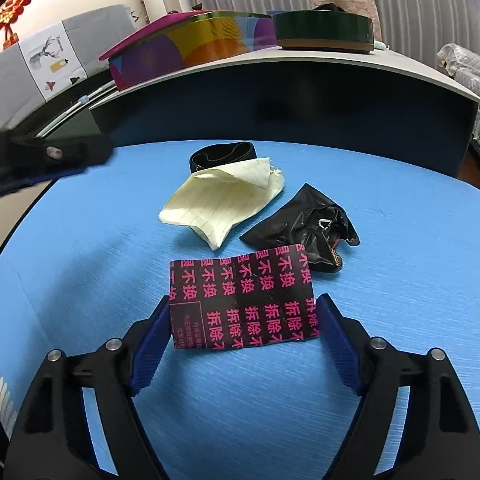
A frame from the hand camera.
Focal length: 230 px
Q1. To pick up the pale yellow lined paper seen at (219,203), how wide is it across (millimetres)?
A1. Approximately 47 millimetres

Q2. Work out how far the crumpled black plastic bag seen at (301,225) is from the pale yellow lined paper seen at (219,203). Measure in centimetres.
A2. Approximately 6 centimetres

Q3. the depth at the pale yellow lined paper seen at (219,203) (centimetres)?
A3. Approximately 15 centimetres

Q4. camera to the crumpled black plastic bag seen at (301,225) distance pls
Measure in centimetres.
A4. Approximately 13 centimetres

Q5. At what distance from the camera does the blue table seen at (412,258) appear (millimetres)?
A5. Approximately 123 millimetres

